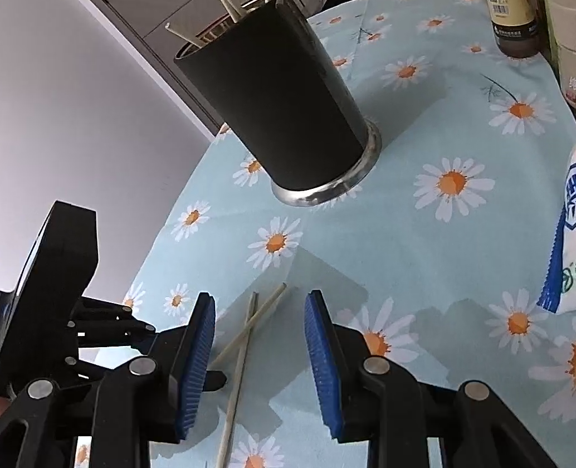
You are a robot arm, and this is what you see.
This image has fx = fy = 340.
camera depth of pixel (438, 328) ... 0.180 metres
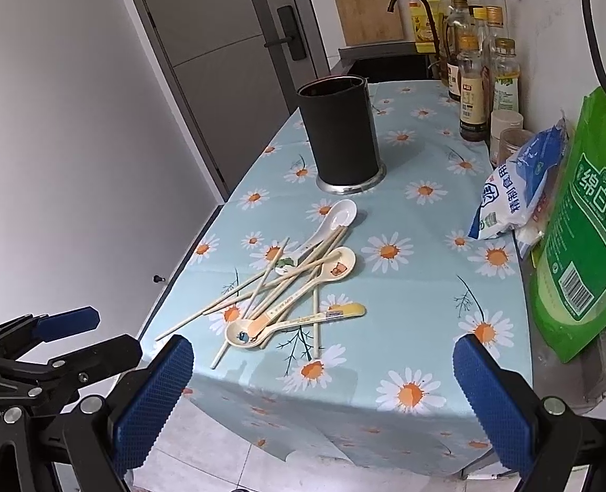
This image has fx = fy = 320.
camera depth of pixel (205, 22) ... 1.280 metres
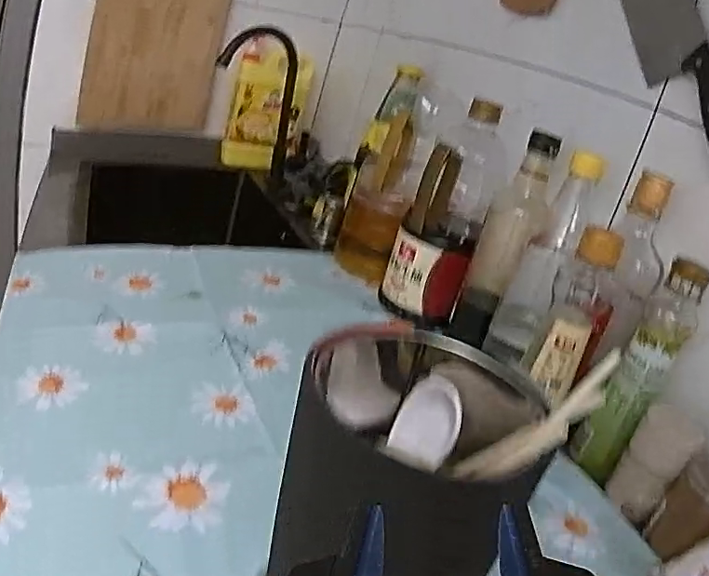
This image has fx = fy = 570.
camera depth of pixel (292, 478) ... 0.222 metres
